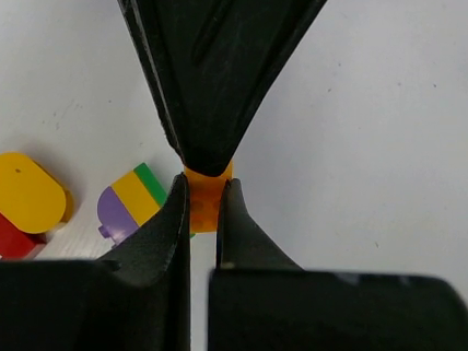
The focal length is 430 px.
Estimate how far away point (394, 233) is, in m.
0.358
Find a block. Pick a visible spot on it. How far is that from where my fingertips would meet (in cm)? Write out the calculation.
Where the fingertips would meet: at (211, 187), depth ≈ 14.9 cm
Block: at (19, 188), depth ≈ 29.0 cm
Forward = object depth - fingertip depth = 29.0 - 14.9 = 14.1 cm
Right of the fingertips ≈ -13.6 cm
Down from the fingertips ≈ 1.8 cm
Distance = sqrt(forward^2 + right^2 + down^2) = sqrt(14.1^2 + (-13.6)^2 + 1.8^2) = 19.7 cm
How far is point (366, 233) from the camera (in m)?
0.355
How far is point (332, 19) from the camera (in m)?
0.393
